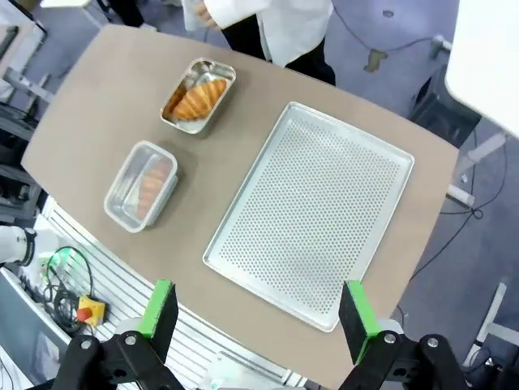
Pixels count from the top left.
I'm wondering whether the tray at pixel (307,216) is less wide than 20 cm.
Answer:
no
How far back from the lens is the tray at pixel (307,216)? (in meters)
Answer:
0.596
